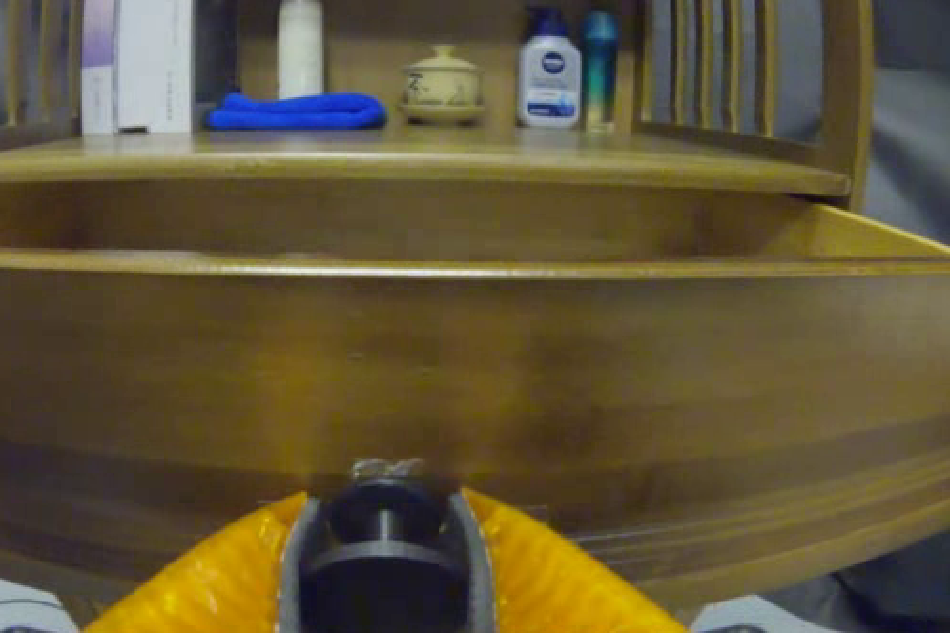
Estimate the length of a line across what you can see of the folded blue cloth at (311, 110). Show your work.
Real span ≈ 14.0 cm
Opposite edges: (210, 112), (386, 110)
Span in pixels = √((386 - 210)² + (112 - 110)²) = 176 px
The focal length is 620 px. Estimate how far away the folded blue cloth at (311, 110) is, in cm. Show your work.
Depth = focal length · real span / span in pixels = 620 · 14.0 / 176 = 49.3 cm
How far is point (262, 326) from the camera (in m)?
0.128
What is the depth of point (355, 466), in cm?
13.6
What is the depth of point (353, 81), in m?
0.599
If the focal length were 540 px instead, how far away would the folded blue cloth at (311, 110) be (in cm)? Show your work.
Depth = focal length · real span / span in pixels = 540 · 14.0 / 176 = 43.0 cm
